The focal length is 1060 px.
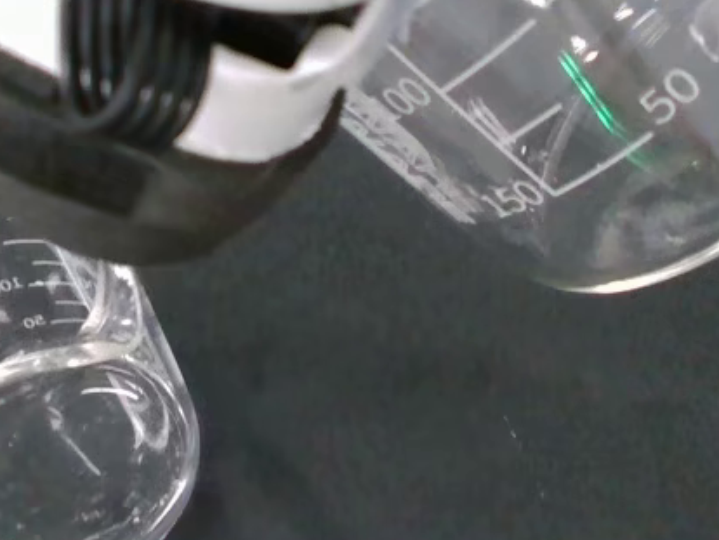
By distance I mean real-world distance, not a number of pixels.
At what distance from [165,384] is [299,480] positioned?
0.04 meters

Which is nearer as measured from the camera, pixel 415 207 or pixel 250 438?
pixel 250 438

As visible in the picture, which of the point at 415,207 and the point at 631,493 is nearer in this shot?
the point at 631,493

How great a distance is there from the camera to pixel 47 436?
10.43 inches

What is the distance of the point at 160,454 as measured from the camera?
26.2cm

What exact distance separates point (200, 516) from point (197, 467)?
12 millimetres

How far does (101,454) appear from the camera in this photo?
0.26 metres

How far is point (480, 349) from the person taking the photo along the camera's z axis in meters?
0.28

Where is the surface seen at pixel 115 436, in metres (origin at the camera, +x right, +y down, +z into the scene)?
(-0.061, 0.042, 0.264)

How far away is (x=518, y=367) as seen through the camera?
272mm

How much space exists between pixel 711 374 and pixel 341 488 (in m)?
0.10

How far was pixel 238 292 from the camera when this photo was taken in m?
0.29

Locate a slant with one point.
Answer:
(641, 101)

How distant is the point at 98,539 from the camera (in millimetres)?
250

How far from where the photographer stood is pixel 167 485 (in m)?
0.26

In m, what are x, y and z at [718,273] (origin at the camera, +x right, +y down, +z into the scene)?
(0.093, 0.001, 0.284)

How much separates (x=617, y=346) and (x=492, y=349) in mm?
31
